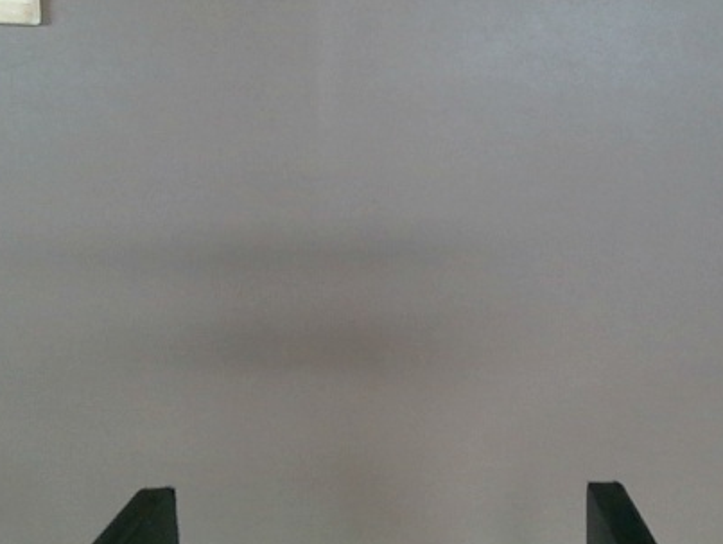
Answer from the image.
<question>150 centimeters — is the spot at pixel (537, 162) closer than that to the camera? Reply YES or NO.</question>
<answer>YES</answer>
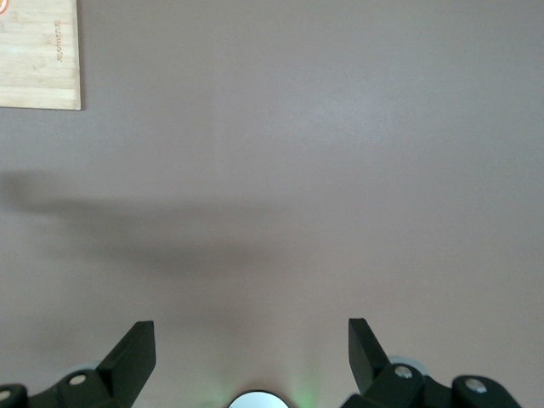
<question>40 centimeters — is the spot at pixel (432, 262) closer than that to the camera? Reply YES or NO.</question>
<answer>NO</answer>
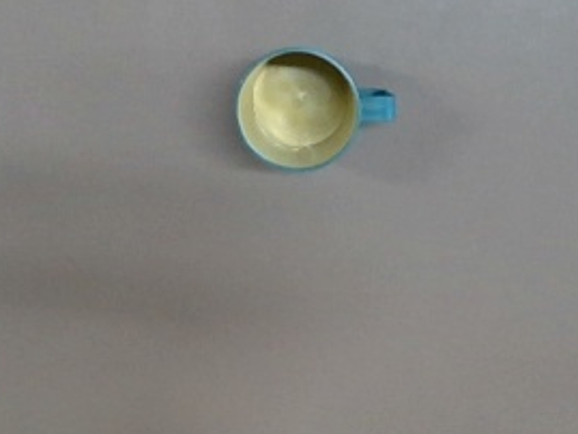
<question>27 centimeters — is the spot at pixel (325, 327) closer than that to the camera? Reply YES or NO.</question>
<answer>NO</answer>
